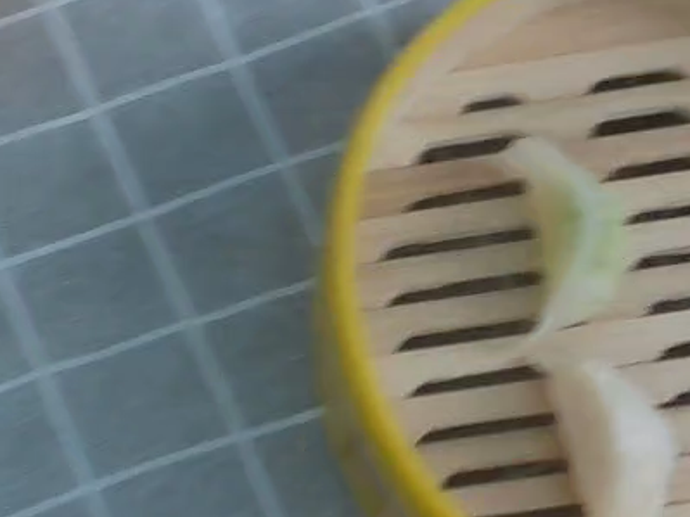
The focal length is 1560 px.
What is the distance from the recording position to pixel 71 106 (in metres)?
0.498

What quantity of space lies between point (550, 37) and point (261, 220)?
102 millimetres

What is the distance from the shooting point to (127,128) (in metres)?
0.497

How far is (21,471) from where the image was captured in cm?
45.4

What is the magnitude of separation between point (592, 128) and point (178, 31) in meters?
0.136

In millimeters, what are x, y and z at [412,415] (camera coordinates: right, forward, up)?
(18, 428, -43)

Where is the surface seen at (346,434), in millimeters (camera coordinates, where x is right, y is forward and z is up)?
(1, 423, -48)

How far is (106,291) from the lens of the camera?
477 millimetres

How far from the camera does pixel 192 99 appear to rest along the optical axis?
0.503 m

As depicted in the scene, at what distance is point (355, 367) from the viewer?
400 mm

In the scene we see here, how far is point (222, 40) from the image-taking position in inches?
20.16

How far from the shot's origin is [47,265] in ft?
1.569

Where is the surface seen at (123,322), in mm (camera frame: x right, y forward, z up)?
(-67, 473, -19)

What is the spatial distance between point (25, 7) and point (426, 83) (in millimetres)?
140

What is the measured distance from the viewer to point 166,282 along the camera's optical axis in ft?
1.572

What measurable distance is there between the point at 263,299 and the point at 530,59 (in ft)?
0.351

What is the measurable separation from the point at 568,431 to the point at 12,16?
0.736ft

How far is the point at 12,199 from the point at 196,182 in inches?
2.28
